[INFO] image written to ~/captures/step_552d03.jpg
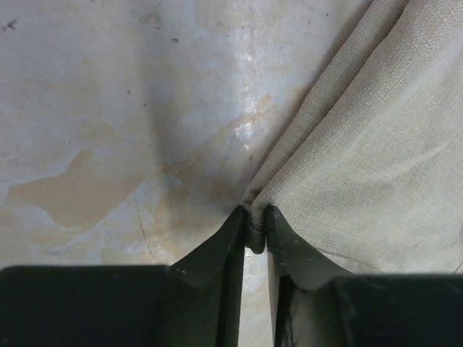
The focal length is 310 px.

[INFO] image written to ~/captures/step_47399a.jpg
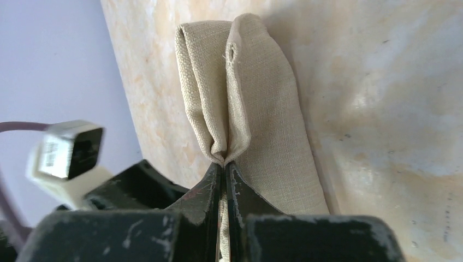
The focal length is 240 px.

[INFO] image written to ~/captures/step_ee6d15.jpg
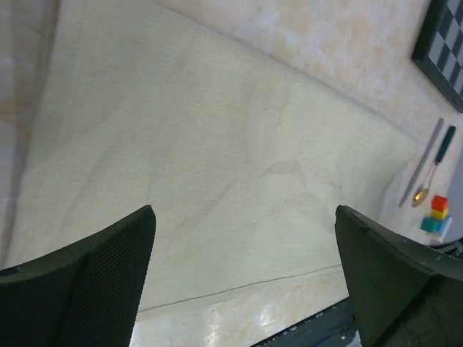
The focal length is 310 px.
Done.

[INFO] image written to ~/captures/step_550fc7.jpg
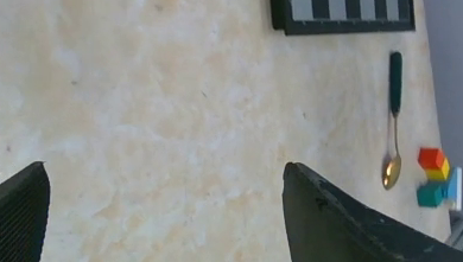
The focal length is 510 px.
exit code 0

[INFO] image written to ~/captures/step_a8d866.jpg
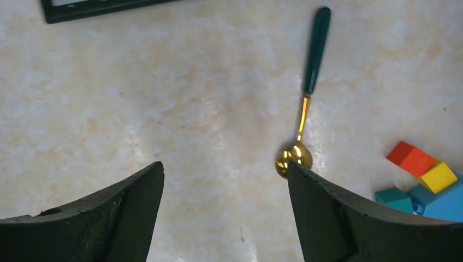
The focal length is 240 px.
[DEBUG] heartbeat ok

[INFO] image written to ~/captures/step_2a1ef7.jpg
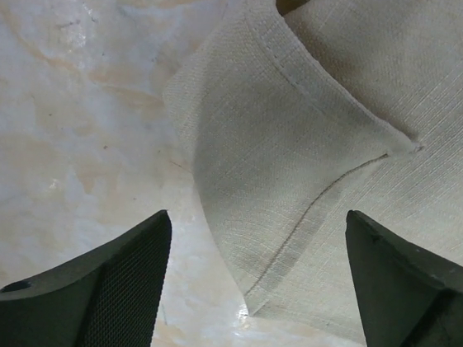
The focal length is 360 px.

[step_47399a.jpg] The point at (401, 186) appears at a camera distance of 11.2 cm.
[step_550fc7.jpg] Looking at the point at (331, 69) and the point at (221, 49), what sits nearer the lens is the point at (221, 49).
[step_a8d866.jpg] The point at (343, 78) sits 24.9 cm from the camera.
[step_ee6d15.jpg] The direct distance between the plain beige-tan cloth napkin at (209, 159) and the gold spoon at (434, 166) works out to 56.5 cm.
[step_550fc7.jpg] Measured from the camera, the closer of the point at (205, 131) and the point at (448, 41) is the point at (205, 131).
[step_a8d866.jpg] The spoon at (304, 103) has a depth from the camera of 25.6 cm.
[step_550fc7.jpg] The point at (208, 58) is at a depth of 44.0 cm.
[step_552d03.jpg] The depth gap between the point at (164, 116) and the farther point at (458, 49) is 2.8 cm.
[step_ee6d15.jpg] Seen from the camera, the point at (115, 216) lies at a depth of 23.0 cm.
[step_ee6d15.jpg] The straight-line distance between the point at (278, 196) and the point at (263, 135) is 7.6 cm.
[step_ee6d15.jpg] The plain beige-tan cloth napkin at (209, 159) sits 26.7 cm from the camera.
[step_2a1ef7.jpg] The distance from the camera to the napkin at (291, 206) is 16.9 cm.
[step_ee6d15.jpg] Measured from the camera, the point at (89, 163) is 20.8 cm away.
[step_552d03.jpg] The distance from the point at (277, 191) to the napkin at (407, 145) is 8.3 cm.
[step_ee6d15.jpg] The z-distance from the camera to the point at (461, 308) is 6.0 cm.
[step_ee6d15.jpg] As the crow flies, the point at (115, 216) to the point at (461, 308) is 21.4 cm.
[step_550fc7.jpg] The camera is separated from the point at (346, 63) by 62.8 cm.
